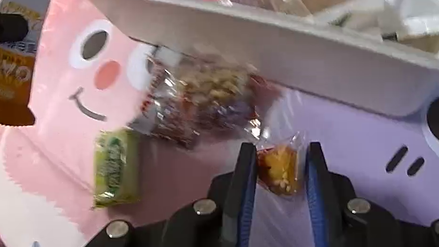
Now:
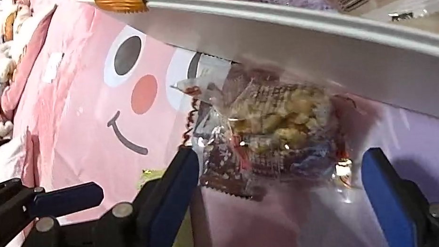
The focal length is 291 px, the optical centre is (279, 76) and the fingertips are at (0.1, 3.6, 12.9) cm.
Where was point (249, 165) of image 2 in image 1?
[190, 117]
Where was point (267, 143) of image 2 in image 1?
[205, 99]
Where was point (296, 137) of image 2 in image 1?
[224, 96]
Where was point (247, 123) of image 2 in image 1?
[192, 85]
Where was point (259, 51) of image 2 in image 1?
[203, 41]
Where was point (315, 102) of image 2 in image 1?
[237, 75]
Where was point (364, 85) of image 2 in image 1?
[270, 67]
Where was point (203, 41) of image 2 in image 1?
[162, 33]
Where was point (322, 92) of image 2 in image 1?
[243, 69]
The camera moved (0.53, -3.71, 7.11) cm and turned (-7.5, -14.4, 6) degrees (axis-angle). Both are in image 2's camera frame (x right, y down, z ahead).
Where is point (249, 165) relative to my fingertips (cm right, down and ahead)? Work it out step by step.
Same point in image 1: (190, 117)
Lens distortion: small
With the camera's turn undone = (190, 117) rotated by (7.5, 14.4, -6) degrees = (269, 82)
Parallax in y = 82 - 165 = -83 px
Pixels from centre = 82 - 76 = 6 px
Depth = (focal length * move down - pixels from centre * move ahead) / parallax = (291 * (-3.71) - 6 * 7.11) / (-83) = (-1079.61 - 42.66) / (-83) = -1122.27 / (-83) = 13.5 cm
Right of the camera: about -1.4 cm
Down from the camera: about 4.3 cm
From the fingertips = (right, down, depth) - fingertips = (-1.4, 4.3, 13.5) - (0.1, 3.6, 12.9) = (-1.5, 0.7, 0.6) cm
Between the fingers? yes
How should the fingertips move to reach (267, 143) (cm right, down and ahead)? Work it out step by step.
Same point in image 1: (205, 99)
Lens distortion: small
With the camera's turn undone = (205, 99) rotated by (7.5, 14.4, -6) degrees = (280, 64)
Parallax in y = 64 - 143 = -79 px
Pixels from centre = 64 - 76 = -12 px
Depth = (focal length * move down - pixels from centre * move ahead) / parallax = (291 * (-3.71) - (-12) * 7.11) / (-79) = (-1079.61 - (-85.32)) / (-79) = -994.29 / (-79) = 12.6 cm
Right of the camera = (x - centre x) * depth / focal length = (267 - 279) * 12.6 / 291 = -0.5 cm
Down from the camera = (y - centre y) * depth / focal length = (143 - 76) * 12.6 / 291 = 2.9 cm
From the fingertips = (right, down, depth) - fingertips = (-0.5, 2.9, 12.6) - (0.1, 3.6, 12.9) = (-0.6, -0.7, -0.3) cm
Between the fingers? yes
